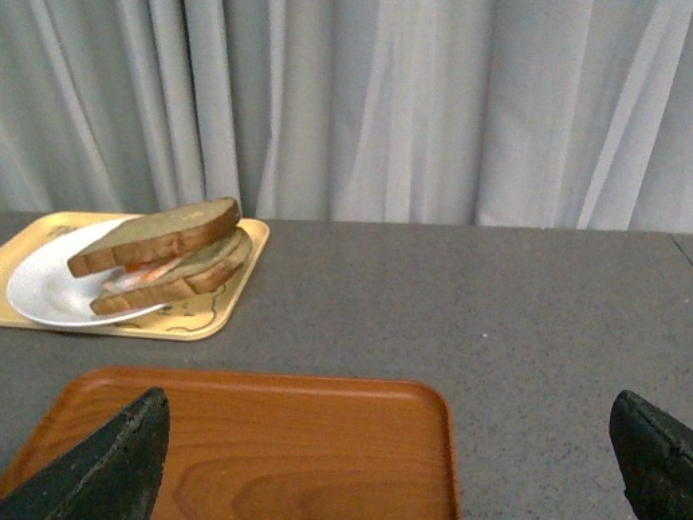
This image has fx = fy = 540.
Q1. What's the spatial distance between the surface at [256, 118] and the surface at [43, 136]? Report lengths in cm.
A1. 29.3cm

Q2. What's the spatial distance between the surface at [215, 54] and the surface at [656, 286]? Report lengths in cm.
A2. 53.3cm

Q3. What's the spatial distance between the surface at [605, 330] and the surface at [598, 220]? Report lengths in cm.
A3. 19.5cm

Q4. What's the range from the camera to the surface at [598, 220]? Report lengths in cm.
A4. 64.3cm

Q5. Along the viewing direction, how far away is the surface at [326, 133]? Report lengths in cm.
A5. 64.1cm

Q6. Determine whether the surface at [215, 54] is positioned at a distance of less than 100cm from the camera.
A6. yes

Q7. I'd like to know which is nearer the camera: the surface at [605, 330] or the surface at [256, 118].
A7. the surface at [605, 330]

